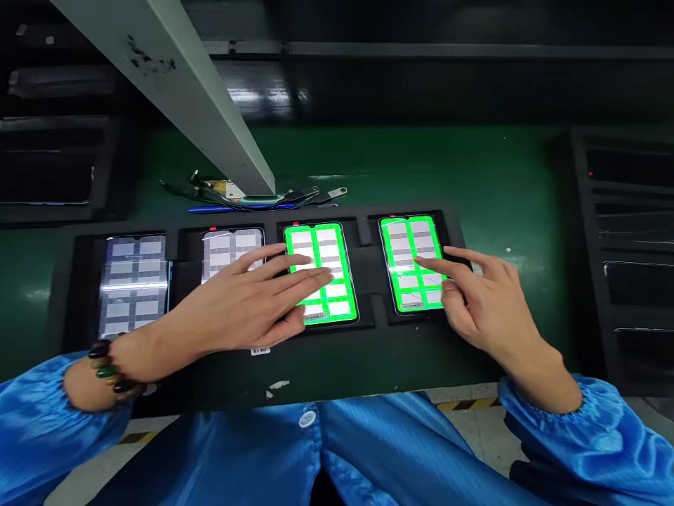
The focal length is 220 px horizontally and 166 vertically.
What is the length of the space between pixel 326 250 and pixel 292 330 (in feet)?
0.419

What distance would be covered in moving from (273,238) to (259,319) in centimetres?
12.8

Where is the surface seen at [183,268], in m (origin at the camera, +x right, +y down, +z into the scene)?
(-0.192, 0.026, 0.278)

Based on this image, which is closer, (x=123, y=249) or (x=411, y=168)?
(x=123, y=249)

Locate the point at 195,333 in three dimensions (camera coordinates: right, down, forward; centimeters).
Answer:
(-11.8, 8.9, 18.6)

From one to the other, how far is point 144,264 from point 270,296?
19.2 cm

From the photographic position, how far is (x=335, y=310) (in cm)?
26.6

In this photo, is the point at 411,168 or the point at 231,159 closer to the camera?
the point at 231,159

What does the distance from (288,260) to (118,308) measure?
23.2 centimetres

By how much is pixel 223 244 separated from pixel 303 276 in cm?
13.3

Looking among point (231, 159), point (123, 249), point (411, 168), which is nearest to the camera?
point (231, 159)

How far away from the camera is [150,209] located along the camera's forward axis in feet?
0.985

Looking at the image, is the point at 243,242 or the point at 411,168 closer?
the point at 243,242

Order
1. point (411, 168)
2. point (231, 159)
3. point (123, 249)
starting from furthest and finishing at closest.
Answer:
1. point (411, 168)
2. point (123, 249)
3. point (231, 159)

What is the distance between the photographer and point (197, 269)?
27.5cm

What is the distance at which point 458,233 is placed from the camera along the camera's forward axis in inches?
11.24

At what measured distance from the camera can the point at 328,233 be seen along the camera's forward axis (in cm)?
28.5

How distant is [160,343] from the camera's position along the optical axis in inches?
7.08

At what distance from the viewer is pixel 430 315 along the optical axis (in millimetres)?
276

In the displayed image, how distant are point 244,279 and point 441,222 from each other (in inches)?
10.15

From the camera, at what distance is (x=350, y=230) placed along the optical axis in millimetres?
301

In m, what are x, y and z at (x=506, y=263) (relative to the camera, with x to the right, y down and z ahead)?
(0.186, 0.015, 0.236)

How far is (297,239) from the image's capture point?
11.09 inches
